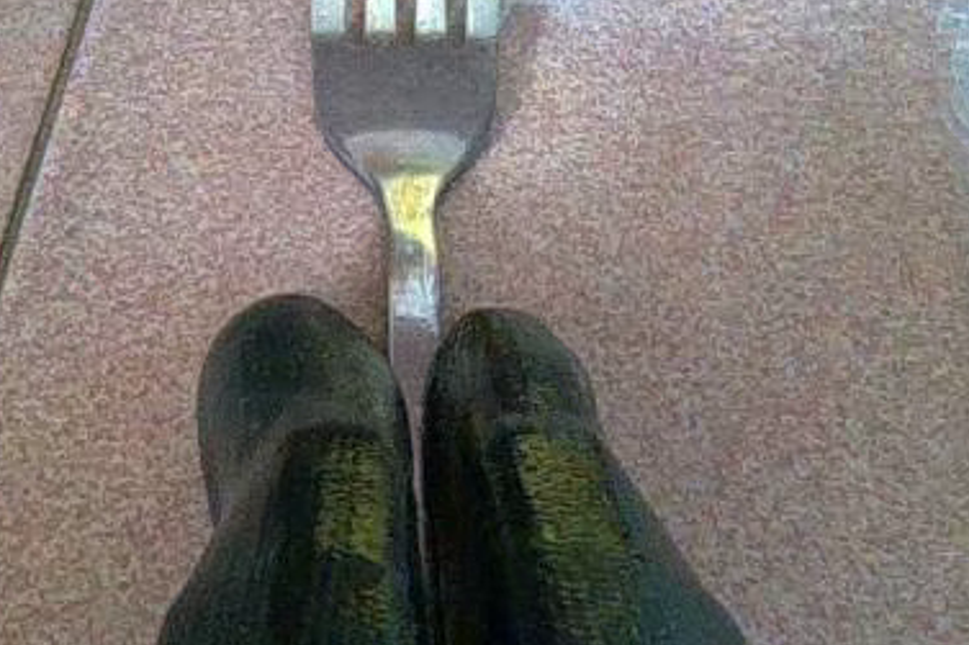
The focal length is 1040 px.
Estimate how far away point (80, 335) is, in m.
0.110
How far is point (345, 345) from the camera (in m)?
0.099
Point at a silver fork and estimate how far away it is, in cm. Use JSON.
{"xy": [402, 104], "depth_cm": 12.5}
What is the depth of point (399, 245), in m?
0.116
